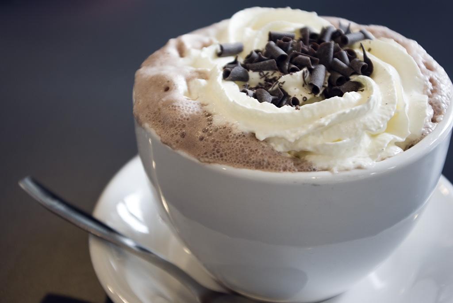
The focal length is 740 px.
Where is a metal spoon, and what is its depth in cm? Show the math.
Pixel: (122, 241)
Opposite edges: (19, 182), (256, 301)
Size in the image = √((256 - 19)² + (301 - 182)²) = 265 px
True size ≈ 8.7 cm
Distance = focal length · true size / size in the image = 740 · 8.7 / 265 = 24.3 cm
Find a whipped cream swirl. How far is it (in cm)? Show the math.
Pixel: (317, 119)
Opposite edges: (187, 63), (422, 125)
Size in the image = √((422 - 187)² + (125 - 63)²) = 243 px
True size ≈ 6.6 cm
Distance = focal length · true size / size in the image = 740 · 6.6 / 243 = 20.1 cm
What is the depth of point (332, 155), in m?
0.193
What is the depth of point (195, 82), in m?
0.218
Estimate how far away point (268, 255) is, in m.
0.205
